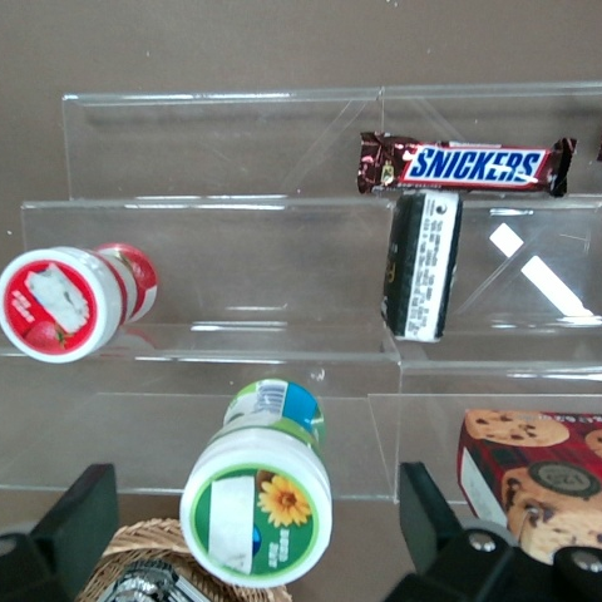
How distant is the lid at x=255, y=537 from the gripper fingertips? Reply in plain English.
approx 1.3 in
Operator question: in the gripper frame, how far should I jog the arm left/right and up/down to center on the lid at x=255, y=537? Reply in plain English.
Go 0.1 in to the left and 1.2 in down.
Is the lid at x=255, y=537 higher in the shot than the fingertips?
No.
